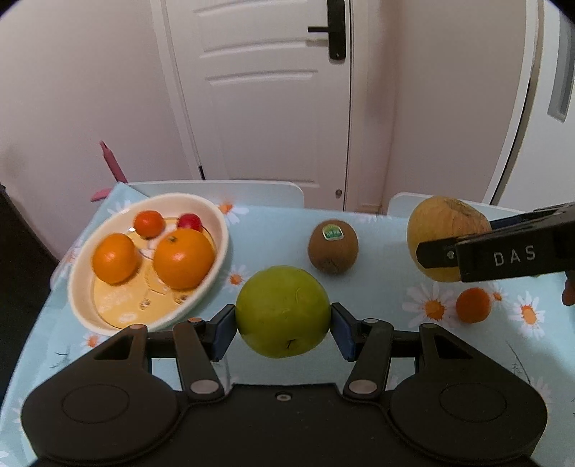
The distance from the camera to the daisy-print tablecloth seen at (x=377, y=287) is 252 mm.
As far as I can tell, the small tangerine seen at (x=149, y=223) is 298 mm from the camera.
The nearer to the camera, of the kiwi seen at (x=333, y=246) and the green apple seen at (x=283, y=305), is the green apple.
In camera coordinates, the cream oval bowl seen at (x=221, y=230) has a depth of 275 mm.
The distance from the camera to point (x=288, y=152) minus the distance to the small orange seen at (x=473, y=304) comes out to 1032 mm.
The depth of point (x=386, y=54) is 791 mm.
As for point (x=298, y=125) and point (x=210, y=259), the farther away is point (x=298, y=125).
